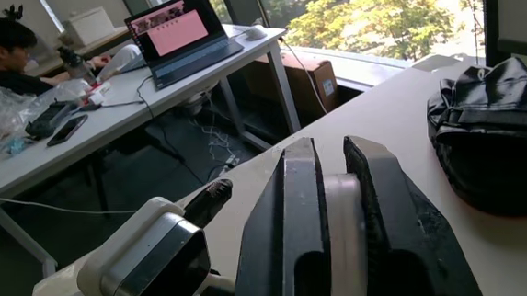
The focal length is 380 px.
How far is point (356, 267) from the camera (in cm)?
7.2
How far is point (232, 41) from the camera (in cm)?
112.7
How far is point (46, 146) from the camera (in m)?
1.01
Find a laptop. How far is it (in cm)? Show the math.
Location: (180, 37)
Opposite edges: (143, 54), (218, 19)
Size in the image = sqrt((218 - 143)^2 + (54 - 19)^2) = 83 px
Actual size ≈ 24.6 cm
Distance = focal length * actual size / size in the image = 380 * 24.6 / 83 = 112.6 cm
